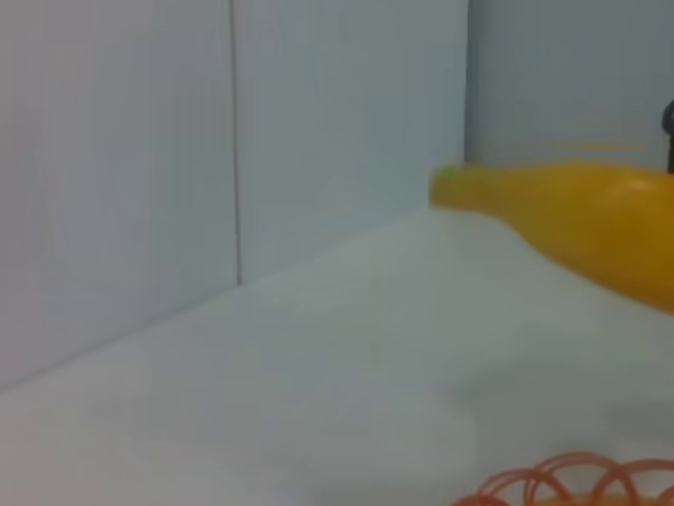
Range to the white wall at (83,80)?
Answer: about 0.643 m
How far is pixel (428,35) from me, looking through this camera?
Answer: about 1.010 m
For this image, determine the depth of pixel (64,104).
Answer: about 0.633 m
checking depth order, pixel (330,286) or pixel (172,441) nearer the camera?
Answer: pixel (172,441)
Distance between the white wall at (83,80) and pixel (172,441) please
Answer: about 0.228 m
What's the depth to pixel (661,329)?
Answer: about 0.741 m
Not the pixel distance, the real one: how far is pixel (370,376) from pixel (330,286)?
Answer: about 0.177 m
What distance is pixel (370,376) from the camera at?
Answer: about 0.662 m
